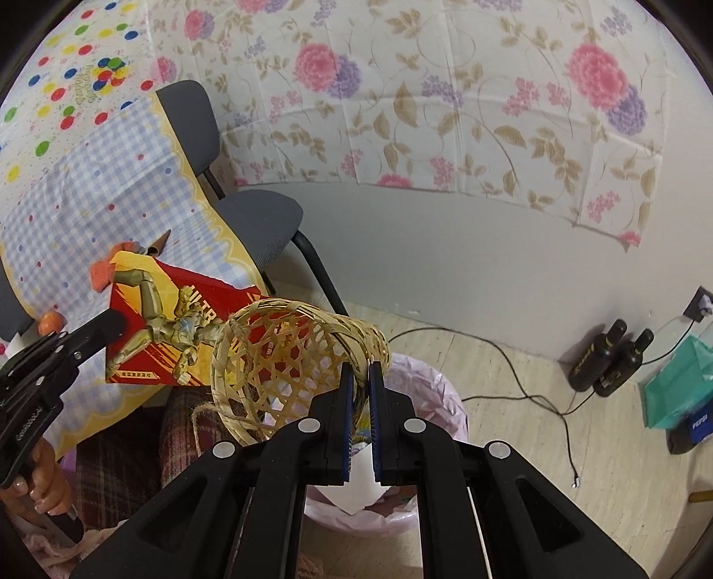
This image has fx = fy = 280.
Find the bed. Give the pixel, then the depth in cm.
not visible
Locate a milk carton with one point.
not found
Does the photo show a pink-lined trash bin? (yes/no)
yes
